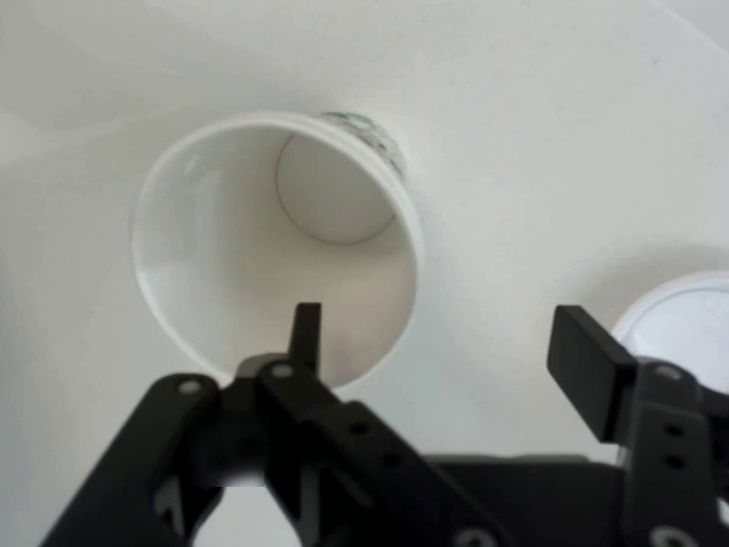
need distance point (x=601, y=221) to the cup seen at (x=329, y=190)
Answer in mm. Best guess: 132 mm.
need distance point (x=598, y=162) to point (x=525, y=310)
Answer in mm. Best guess: 82 mm.
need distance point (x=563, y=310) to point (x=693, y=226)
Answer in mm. Best guess: 149 mm.
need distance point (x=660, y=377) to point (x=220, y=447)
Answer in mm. Best guess: 93 mm.
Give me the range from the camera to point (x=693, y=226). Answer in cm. I'd say 26.9 cm.
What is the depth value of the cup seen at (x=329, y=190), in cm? Close to 28.4 cm.
